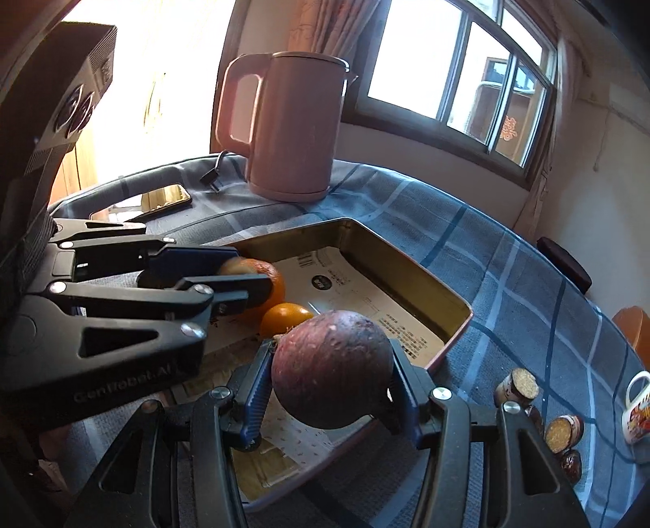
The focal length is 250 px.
Tell me the depth offset from the large round purple fruit at <333, 366> to the spot at pixel <287, 290>.
=> 0.129 metres
What depth would a depth sensor at the camera report for the spot at pixel <317, 353>?
=> 0.081 metres
Tell which is farther away: the spot at pixel <375, 306> or the spot at pixel <356, 189>.
=> the spot at pixel <356, 189>
The spot at pixel <370, 337> nearer to the lens than the spot at pixel <393, 112>?
=> yes
How much distance separates the camera from the spot at pixel <309, 418>?
=> 0.079 metres
how far the spot at pixel <287, 290> from the large round purple fruit at <333, 366>
=> 0.135 metres
